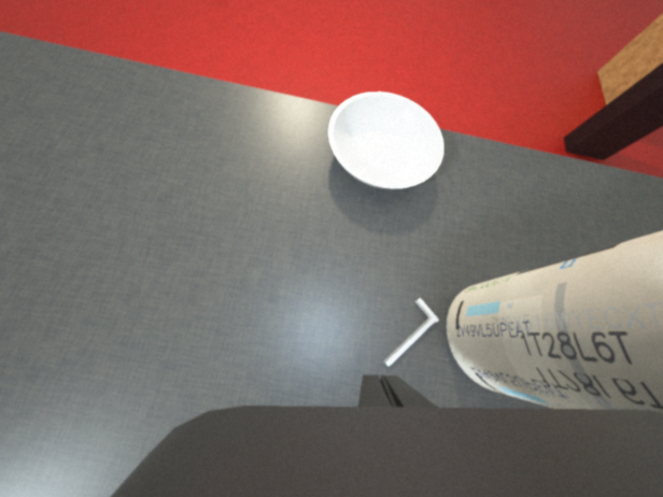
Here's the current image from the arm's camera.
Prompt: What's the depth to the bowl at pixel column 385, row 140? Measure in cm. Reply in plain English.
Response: The bowl at pixel column 385, row 140 has a depth from the camera of 20.9 centimeters.

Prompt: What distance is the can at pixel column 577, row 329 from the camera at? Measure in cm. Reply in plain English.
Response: The depth of the can at pixel column 577, row 329 is 8.7 centimeters.

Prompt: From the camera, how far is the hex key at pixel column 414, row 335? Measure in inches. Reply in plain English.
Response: The estimated depth of the hex key at pixel column 414, row 335 from the camera is 6.4 inches.

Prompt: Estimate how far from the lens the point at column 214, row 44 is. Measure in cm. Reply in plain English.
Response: The z-distance from the camera to the point at column 214, row 44 is 128.9 centimeters.

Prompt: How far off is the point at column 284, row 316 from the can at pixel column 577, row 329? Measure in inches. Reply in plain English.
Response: The distance separating the can at pixel column 577, row 329 and the point at column 284, row 316 is roughly 5.3 inches.

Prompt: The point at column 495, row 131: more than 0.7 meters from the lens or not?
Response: Yes

